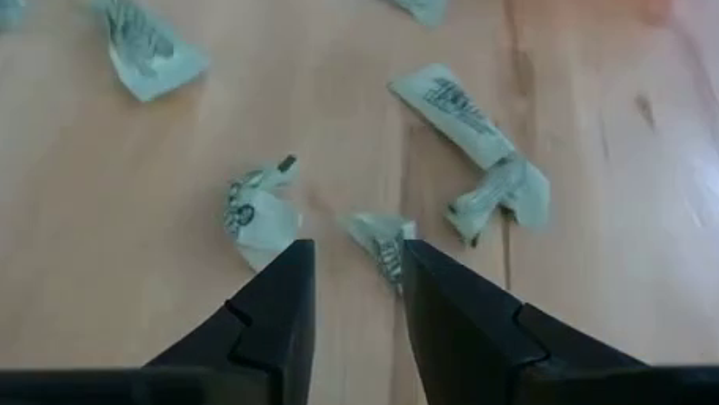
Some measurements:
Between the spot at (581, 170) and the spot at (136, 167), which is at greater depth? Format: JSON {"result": "spot at (581, 170)"}
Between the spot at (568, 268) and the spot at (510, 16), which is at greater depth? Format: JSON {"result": "spot at (510, 16)"}
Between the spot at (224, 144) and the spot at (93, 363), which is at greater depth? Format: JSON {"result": "spot at (224, 144)"}
